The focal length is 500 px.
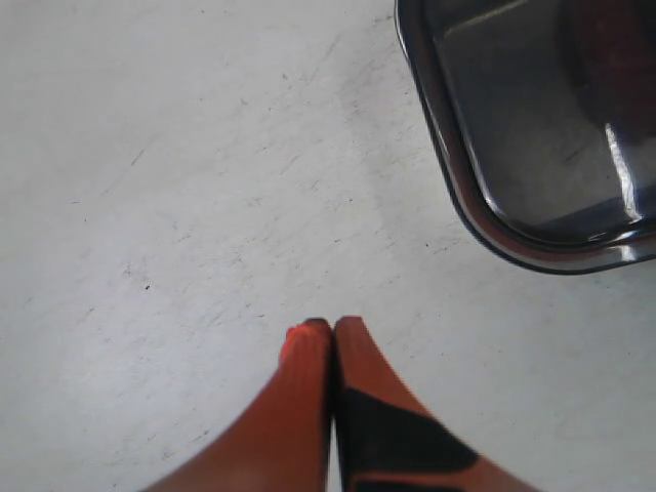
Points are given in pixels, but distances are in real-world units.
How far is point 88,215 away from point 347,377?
26.7 centimetres

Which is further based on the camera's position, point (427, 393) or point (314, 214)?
point (314, 214)

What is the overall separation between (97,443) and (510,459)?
0.735 feet

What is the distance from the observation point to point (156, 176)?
304mm

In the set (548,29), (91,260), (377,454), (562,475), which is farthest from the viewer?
(91,260)

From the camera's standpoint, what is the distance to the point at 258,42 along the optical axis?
11.98 inches

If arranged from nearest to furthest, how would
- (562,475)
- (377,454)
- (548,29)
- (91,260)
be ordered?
(377,454), (562,475), (548,29), (91,260)

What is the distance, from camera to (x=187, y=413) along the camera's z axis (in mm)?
283

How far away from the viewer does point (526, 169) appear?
267mm

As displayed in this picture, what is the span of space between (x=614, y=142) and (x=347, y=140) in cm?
13.8

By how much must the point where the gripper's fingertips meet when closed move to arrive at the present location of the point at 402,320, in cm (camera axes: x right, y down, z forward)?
(3.9, 2.0, 15.0)

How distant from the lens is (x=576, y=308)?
25.6 centimetres

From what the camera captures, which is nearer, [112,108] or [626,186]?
[626,186]

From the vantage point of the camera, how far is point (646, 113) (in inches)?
10.10

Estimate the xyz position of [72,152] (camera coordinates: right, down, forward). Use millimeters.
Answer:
(-158, -44, 316)

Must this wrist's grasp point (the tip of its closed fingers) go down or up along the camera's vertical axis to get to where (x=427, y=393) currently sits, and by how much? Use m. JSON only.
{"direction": "down", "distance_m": 0.056}

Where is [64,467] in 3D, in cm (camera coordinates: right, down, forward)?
(-15.0, 14.0, 29.1)

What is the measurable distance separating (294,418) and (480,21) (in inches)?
10.39

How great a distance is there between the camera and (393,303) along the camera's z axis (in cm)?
27.1

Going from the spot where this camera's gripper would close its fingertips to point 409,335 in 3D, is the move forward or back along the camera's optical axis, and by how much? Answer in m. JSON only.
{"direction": "forward", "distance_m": 0.148}

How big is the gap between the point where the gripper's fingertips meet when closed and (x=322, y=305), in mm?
159

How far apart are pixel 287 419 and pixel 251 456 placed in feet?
0.035

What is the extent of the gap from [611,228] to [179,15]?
0.902 feet

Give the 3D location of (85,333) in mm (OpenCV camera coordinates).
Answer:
(-142, 65, 299)

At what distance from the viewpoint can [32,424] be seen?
297 millimetres

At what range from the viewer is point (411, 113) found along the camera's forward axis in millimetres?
283
